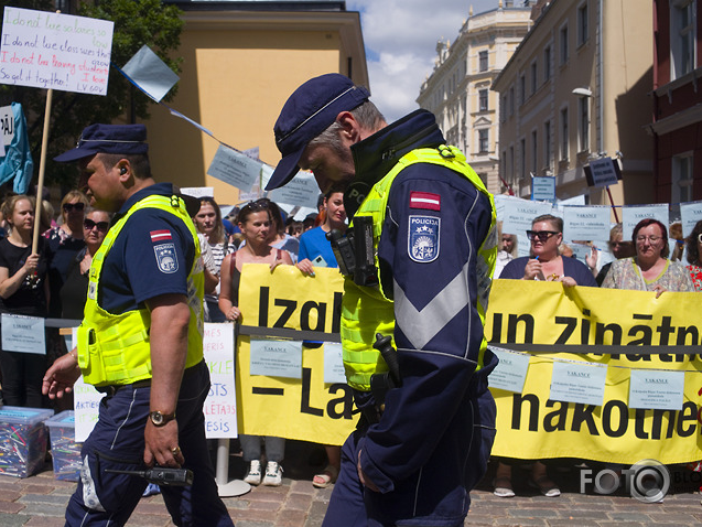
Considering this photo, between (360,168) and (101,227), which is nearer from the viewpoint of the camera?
(360,168)

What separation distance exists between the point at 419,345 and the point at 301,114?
2.56 feet

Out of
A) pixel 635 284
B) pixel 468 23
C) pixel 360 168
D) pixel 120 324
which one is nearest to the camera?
pixel 360 168

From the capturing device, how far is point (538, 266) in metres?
5.58

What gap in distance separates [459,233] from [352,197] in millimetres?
458

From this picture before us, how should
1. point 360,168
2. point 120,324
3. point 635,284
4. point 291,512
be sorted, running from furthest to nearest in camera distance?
point 635,284 → point 291,512 → point 120,324 → point 360,168

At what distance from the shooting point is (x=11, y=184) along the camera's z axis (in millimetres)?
10583

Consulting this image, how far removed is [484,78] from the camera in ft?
254

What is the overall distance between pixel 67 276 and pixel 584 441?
4.07 m

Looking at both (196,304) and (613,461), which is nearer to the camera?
(196,304)

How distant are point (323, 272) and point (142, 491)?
265 centimetres

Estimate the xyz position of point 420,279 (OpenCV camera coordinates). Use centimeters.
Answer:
(17, 4, 179)

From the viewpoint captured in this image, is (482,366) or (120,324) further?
(120,324)

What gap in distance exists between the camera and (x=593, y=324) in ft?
17.2

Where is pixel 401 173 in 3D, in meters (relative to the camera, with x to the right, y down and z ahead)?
(0.13, -0.23, 1.93)

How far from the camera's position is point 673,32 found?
2019 cm

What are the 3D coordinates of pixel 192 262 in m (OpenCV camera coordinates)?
(-0.62, 0.00, 2.93)

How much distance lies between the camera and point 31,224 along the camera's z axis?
597 centimetres

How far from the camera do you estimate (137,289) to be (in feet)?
8.71

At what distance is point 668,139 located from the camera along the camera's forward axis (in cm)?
2047

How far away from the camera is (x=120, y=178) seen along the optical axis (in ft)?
9.76

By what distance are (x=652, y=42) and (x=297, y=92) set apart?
24.2 meters

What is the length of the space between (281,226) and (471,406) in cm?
435
